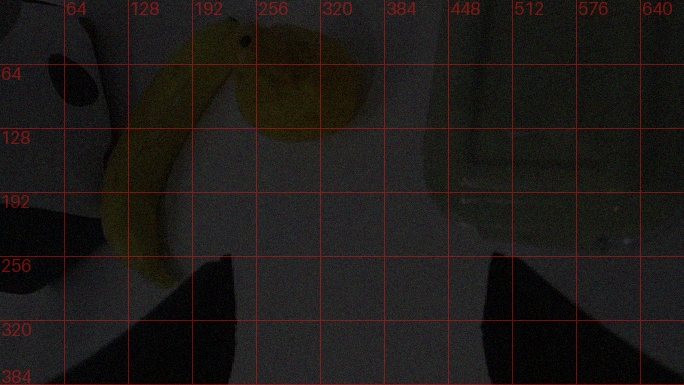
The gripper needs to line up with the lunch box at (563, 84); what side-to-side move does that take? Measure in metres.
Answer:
right: 0.081 meters
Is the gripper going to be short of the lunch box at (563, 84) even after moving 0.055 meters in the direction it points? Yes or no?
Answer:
yes
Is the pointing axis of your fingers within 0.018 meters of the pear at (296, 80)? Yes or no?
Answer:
no
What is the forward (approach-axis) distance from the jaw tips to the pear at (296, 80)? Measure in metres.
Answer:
0.192 meters
